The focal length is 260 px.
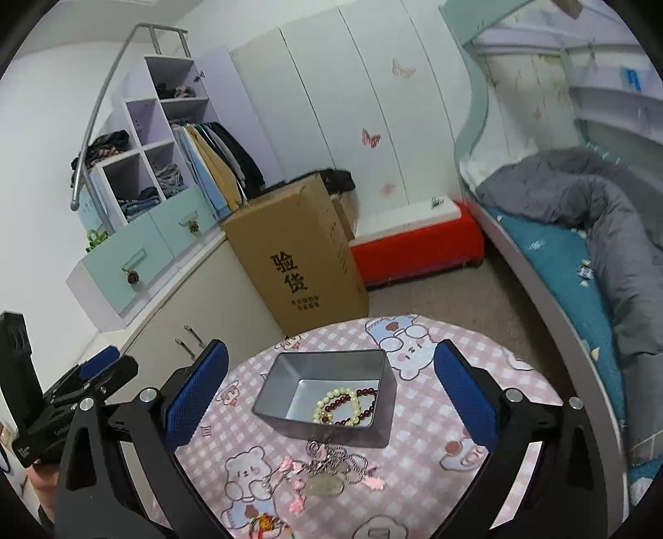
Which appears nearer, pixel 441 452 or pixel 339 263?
pixel 441 452

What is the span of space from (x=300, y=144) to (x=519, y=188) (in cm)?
130.9

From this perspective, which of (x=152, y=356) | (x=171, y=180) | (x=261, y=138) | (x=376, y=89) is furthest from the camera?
(x=261, y=138)

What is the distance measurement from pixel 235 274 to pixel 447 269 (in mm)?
1246

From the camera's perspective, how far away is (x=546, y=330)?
0.842 m

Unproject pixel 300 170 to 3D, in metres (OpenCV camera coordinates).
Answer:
(-0.199, -0.660, 1.600)

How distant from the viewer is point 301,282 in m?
1.200

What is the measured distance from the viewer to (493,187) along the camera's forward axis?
108.3 centimetres

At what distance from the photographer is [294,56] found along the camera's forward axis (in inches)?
45.97

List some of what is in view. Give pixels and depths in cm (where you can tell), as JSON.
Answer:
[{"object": "pale pendant", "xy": [327, 473], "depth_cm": 21.4}, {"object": "tall cardboard box", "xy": [298, 257], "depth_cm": 112.7}, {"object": "grey metal tin", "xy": [269, 400], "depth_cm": 27.9}, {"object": "round pink checked table", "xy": [435, 419], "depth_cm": 22.8}, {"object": "grey duvet", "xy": [601, 207]}, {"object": "pale bead bracelet", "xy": [332, 400]}]

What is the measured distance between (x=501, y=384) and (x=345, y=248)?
1.124 meters

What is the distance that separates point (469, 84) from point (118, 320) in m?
2.122

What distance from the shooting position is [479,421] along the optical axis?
63 mm

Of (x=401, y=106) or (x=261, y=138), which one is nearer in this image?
(x=401, y=106)

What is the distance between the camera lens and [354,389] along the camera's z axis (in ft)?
0.987

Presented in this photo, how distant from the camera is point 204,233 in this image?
1.136 m

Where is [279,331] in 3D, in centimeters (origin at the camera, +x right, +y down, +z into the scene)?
(-29.1, 34.3, 140.1)

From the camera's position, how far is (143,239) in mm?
799
